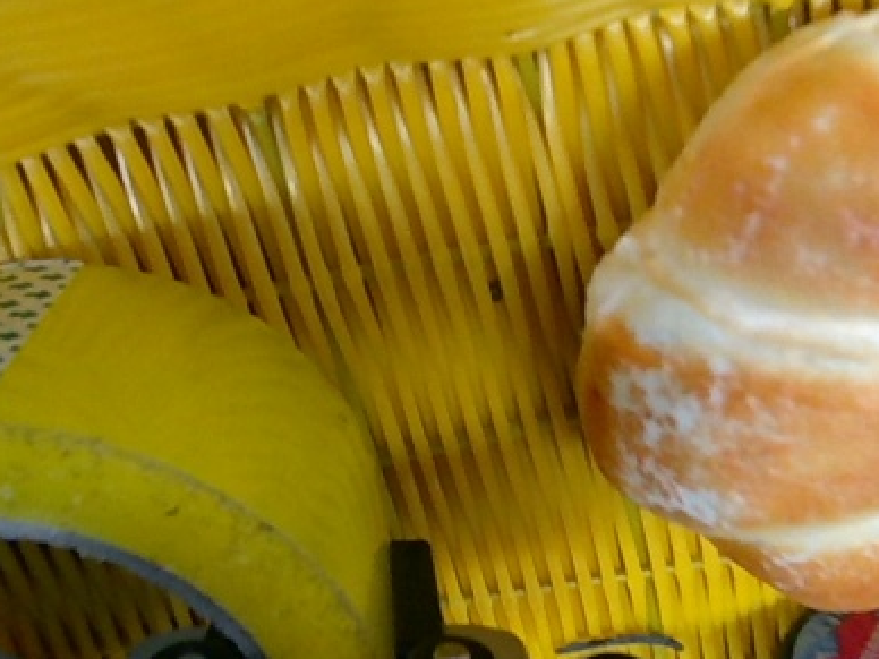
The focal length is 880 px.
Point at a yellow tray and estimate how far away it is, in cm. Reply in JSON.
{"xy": [329, 23], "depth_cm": 11.4}
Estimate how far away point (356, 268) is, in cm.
15.2
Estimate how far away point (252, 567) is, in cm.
11.3
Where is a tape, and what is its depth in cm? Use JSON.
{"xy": [103, 411], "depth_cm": 11.1}
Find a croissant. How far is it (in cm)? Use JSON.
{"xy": [782, 397], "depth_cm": 11.1}
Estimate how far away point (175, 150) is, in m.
0.144
